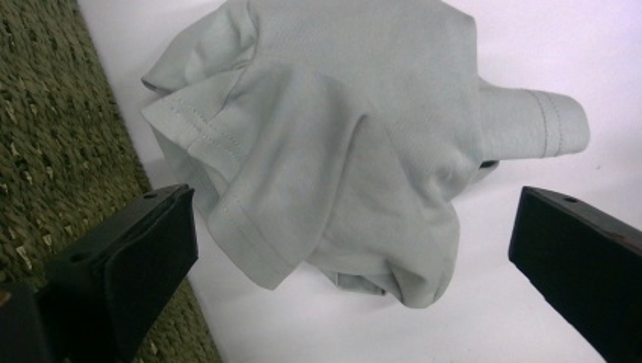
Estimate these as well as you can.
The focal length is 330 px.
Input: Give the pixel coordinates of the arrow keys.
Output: not in view
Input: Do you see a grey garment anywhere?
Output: yep
